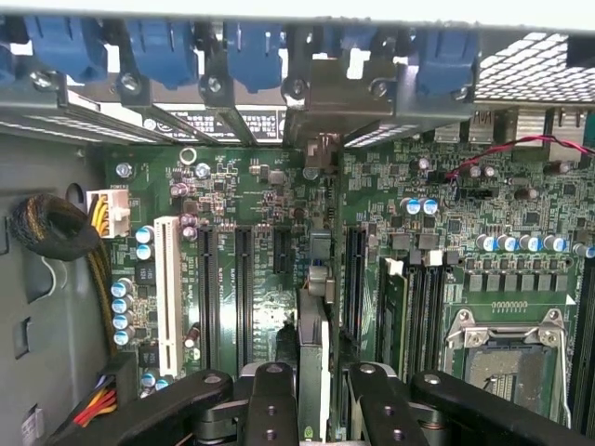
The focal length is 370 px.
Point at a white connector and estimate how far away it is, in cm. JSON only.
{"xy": [165, 227], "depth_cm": 18.9}
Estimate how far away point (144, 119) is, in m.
0.13
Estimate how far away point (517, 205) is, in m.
0.21
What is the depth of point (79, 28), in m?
0.07
